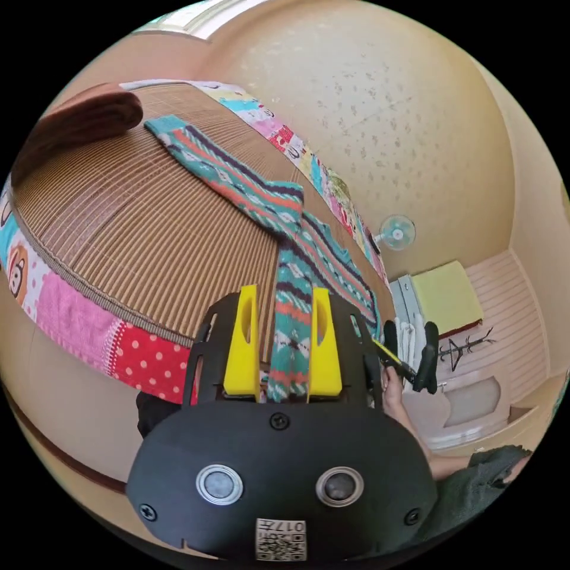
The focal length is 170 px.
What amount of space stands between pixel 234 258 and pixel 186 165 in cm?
27.9

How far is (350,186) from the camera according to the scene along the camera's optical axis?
5.373 feet

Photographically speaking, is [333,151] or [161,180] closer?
[161,180]

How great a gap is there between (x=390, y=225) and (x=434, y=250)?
4.175 feet

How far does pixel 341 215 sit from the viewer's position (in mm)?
1286

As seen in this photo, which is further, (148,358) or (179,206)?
(179,206)

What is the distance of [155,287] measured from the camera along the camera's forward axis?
0.201m

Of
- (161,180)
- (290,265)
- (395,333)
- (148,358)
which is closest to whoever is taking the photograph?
(148,358)

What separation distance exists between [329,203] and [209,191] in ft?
3.444

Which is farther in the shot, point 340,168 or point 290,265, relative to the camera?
point 340,168

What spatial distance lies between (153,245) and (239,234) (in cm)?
18.7

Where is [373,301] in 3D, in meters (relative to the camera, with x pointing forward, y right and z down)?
(0.900, 0.507, 0.065)

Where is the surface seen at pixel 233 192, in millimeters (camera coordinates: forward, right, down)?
(365, -135, -246)

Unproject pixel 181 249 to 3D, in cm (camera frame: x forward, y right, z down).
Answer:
(25.0, -18.0, -7.0)

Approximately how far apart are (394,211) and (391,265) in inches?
40.77

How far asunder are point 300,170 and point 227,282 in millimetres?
968

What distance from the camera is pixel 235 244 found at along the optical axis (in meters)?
0.340

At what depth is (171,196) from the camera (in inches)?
10.14

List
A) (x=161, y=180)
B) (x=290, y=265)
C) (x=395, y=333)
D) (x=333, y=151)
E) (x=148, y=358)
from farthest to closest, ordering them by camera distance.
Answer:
(x=333, y=151), (x=395, y=333), (x=290, y=265), (x=161, y=180), (x=148, y=358)

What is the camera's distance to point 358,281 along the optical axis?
865 mm

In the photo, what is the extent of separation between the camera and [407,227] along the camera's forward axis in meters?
1.573

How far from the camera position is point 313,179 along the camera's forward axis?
1.027 m

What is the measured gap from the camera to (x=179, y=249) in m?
0.246
